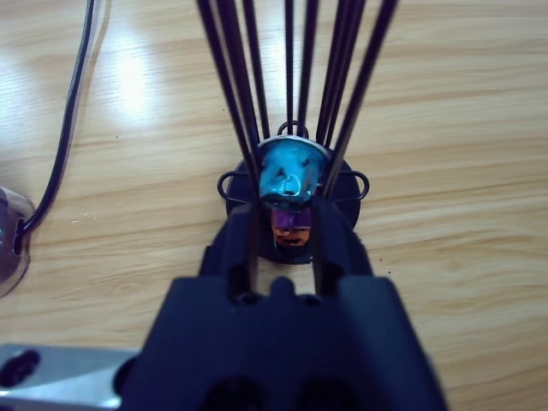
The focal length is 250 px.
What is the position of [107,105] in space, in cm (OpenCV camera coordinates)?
(-17.0, -10.9, 24.7)

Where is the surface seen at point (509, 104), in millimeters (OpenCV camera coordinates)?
(228, -113, 248)

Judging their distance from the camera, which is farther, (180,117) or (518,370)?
(180,117)

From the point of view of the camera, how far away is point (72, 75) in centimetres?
25.9

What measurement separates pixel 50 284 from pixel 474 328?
32.3cm

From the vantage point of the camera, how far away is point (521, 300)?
0.627 feet

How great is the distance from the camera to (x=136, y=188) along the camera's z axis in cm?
22.0

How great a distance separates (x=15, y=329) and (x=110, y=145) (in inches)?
6.46

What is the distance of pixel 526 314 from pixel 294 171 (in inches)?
8.68

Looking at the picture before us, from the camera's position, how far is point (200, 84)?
0.835ft

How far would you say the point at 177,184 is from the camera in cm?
22.1

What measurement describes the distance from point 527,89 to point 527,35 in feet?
0.299

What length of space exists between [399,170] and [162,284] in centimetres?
21.9

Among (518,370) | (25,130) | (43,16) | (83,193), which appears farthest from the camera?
(43,16)

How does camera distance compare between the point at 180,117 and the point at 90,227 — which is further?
the point at 180,117

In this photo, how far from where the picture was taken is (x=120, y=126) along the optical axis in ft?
0.785

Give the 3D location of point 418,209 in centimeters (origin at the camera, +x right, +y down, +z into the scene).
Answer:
(11.6, -0.7, 21.4)

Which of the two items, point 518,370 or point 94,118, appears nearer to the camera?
point 518,370

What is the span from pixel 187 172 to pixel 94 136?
9.9 centimetres

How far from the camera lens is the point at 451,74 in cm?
25.9

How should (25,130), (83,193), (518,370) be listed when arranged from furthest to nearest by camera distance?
(25,130)
(83,193)
(518,370)

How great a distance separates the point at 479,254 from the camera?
0.202 m

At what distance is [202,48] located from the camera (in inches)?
10.59
